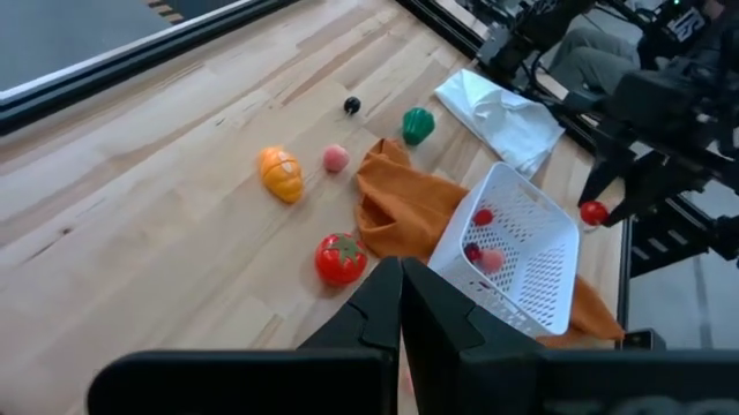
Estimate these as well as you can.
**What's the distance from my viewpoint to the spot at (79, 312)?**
12.0 inches

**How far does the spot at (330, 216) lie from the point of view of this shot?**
17.8 inches

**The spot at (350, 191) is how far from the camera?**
19.0 inches

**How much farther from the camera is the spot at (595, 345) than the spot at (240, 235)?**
5.0 inches

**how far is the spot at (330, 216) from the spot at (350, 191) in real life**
1.9 inches

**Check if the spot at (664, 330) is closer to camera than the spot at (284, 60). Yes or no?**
no

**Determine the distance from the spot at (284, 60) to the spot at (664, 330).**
97.4 inches

